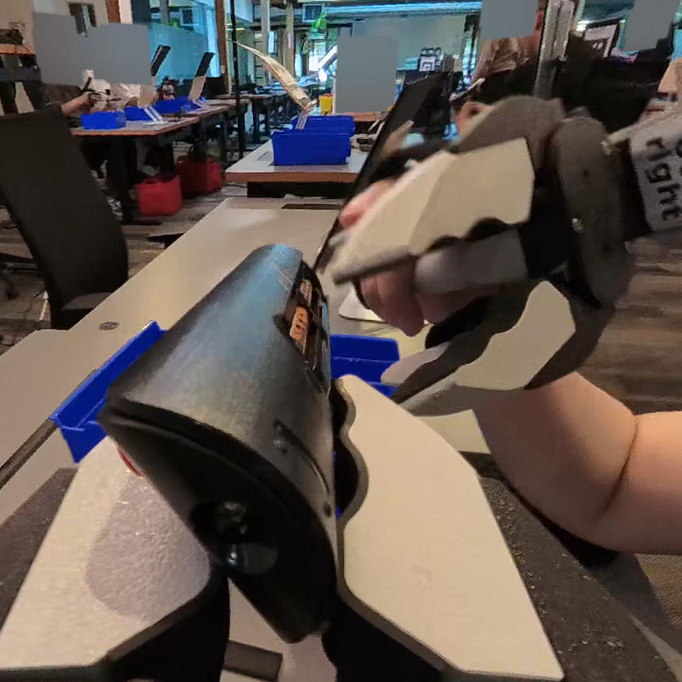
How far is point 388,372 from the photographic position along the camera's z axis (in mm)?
226

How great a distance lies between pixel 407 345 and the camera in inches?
30.64

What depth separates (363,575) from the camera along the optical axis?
7.2cm

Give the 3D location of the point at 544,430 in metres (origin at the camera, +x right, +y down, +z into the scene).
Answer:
(0.141, 0.069, 0.381)

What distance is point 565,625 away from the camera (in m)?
0.068

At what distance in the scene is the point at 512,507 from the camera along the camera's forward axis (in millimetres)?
89

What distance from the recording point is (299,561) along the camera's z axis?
6.8 centimetres

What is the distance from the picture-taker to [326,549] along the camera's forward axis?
0.221ft

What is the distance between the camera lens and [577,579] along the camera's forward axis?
0.075 meters

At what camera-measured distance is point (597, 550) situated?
43.5 cm
